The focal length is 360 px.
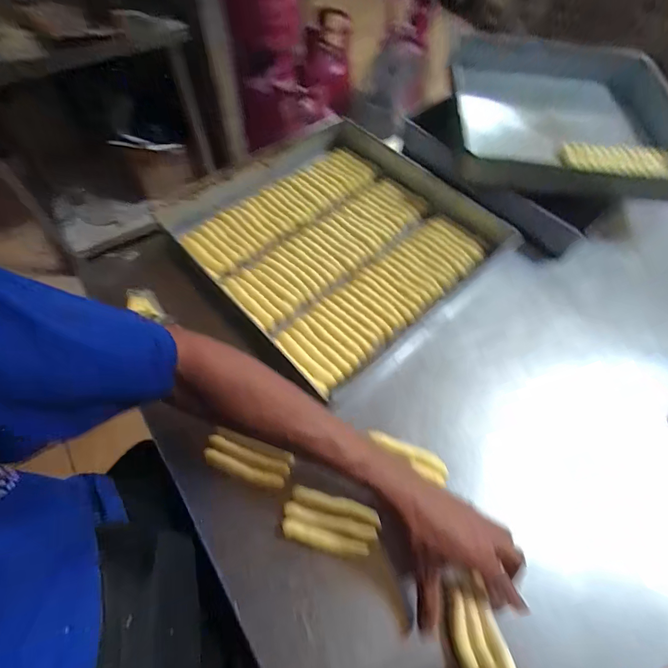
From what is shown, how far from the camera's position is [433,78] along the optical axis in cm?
236.3

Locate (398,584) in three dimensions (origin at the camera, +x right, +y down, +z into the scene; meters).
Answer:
(0.067, 0.262, 0.378)

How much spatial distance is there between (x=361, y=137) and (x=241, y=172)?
256 mm

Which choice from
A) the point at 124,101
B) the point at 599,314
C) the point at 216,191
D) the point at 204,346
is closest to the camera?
the point at 204,346

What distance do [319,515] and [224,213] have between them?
0.514m

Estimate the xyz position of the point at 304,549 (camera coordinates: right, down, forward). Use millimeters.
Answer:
(-32, 233, 391)

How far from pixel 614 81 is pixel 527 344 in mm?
802

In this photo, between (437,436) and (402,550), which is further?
(437,436)

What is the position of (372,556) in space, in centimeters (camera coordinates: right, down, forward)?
(4.1, 23.7, 38.7)

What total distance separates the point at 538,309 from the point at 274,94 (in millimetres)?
1687

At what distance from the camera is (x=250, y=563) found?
38.6 cm

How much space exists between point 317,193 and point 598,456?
0.612 m

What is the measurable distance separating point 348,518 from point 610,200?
0.649 meters

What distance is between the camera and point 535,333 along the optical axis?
0.558 m

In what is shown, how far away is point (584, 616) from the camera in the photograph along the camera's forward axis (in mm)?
396

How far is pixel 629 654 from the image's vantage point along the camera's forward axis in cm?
37.3

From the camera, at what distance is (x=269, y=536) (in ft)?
1.303

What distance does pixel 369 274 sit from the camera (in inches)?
23.02

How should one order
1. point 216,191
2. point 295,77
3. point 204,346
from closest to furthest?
point 204,346 < point 216,191 < point 295,77

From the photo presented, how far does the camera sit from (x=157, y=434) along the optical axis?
1.423ft

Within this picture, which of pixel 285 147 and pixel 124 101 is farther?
pixel 285 147

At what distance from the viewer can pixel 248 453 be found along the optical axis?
0.428 m

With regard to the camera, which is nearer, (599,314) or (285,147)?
(599,314)
